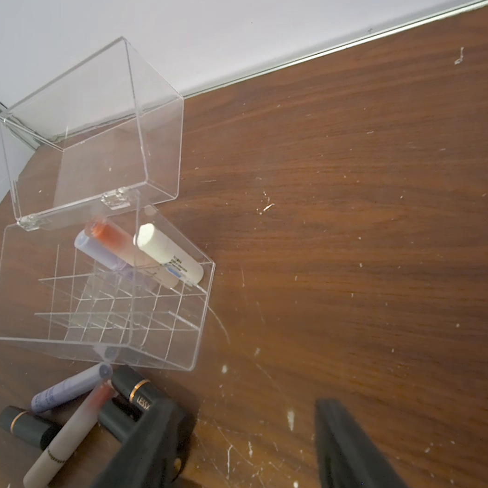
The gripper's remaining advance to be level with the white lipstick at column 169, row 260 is 0.155 m.
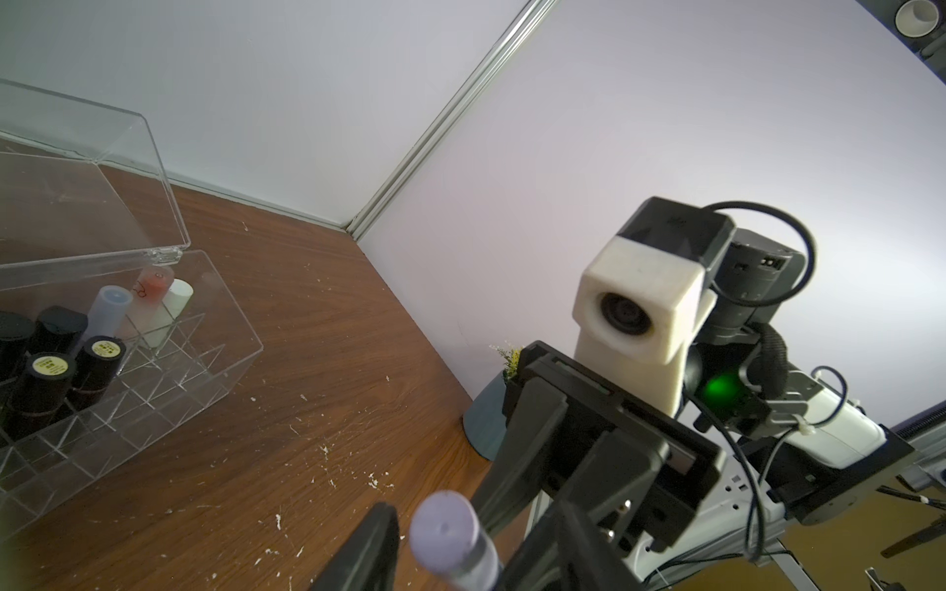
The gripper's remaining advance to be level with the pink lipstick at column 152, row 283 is 0.173 m.
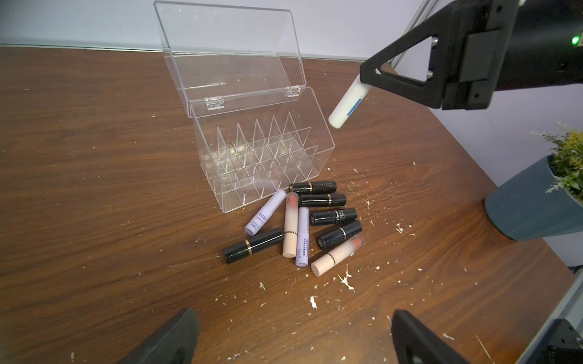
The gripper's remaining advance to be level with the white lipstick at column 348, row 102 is 0.183 m.
